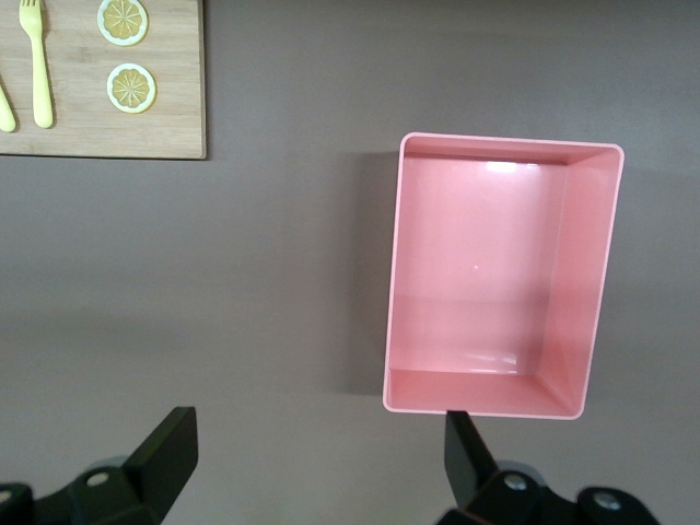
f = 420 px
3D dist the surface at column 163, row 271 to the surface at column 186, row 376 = 15.5 centimetres
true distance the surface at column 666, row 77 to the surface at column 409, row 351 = 48.5 centimetres
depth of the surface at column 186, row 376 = 60.4 centimetres
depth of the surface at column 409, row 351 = 59.5 centimetres
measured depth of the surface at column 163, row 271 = 57.9 centimetres
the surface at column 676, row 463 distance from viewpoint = 62.2 centimetres
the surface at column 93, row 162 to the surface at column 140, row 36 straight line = 17.1 centimetres
